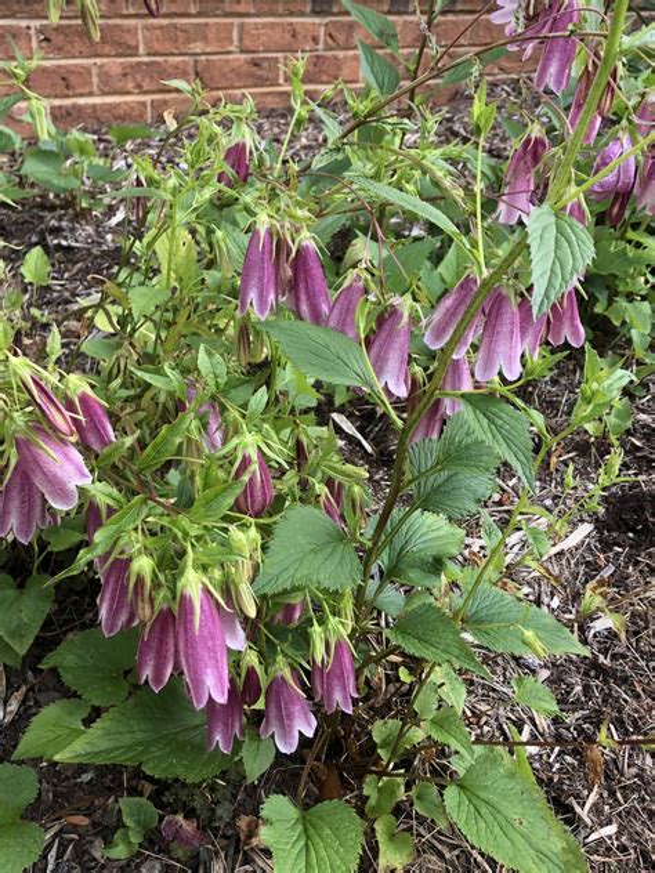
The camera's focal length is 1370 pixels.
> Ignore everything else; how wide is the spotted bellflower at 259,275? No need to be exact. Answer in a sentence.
The real width of the spotted bellflower at 259,275 is roughly 0.02 meters.
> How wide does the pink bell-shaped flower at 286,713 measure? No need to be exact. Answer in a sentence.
From the image, the width of the pink bell-shaped flower at 286,713 is estimated at 0.03 meters.
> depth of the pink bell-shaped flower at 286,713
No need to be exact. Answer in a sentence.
The depth of the pink bell-shaped flower at 286,713 is 0.78 meters.
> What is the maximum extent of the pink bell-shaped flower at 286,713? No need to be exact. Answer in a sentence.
The maximum extent of the pink bell-shaped flower at 286,713 is roughly 0.05 meters.
